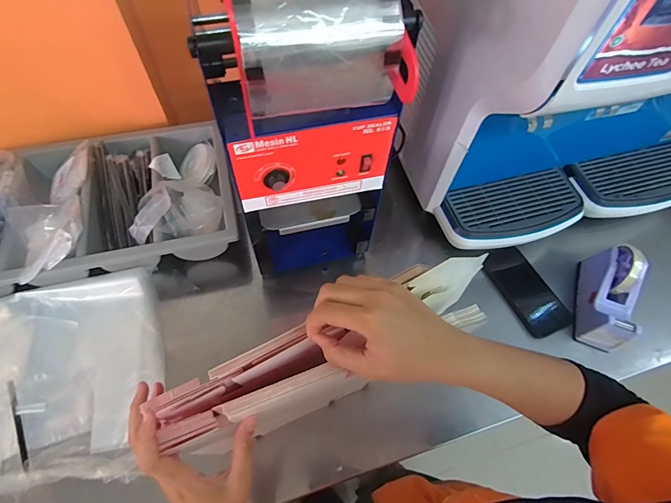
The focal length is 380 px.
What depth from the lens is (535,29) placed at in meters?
0.37

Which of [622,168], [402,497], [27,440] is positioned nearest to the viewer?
[402,497]

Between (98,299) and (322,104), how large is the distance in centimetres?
53.0

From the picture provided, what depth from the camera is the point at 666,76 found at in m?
0.40

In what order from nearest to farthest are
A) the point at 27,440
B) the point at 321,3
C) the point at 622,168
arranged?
the point at 321,3
the point at 27,440
the point at 622,168

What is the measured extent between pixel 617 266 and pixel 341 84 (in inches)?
22.99

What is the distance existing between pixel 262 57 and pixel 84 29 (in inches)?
21.53

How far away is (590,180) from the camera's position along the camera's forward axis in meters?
0.73

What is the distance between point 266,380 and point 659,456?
32.1cm

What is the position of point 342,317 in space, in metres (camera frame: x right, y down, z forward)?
(0.005, 0.052, 0.304)

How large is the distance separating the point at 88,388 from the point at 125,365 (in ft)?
0.20

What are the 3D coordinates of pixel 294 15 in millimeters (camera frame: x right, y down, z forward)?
(-31, -177, 289)

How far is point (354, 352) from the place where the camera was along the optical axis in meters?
0.32

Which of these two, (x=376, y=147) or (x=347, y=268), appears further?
(x=347, y=268)

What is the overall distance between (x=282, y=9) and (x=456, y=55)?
29.5cm

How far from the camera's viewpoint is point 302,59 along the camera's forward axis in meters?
0.30

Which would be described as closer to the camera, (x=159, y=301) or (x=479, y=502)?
(x=479, y=502)

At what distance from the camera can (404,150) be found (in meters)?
0.77

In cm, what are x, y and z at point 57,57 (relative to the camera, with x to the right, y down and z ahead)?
(-48.0, -33.5, 65.3)

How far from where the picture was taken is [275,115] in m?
0.36

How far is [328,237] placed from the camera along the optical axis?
0.70 metres

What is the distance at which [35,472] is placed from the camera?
52.1cm

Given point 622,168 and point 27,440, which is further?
point 622,168
